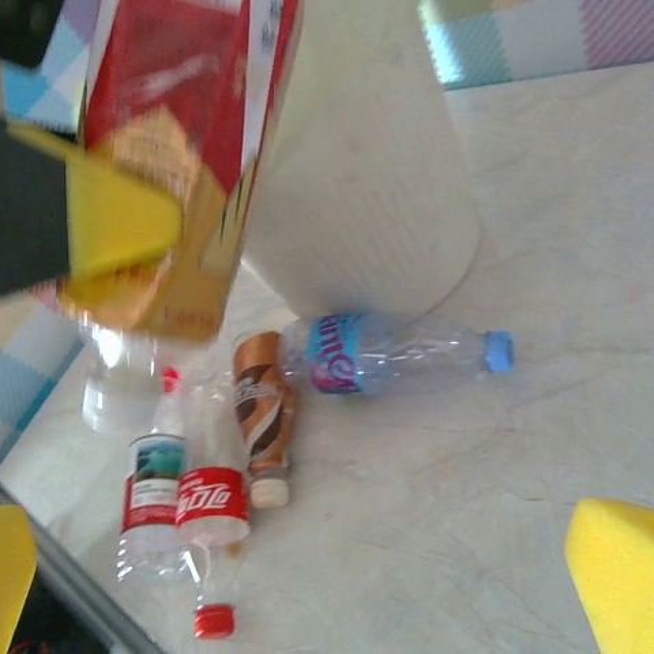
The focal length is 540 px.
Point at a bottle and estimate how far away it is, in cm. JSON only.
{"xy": [348, 353], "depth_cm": 44.2}
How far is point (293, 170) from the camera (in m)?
0.357
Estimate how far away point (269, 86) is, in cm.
18.0
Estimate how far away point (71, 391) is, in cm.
75.3
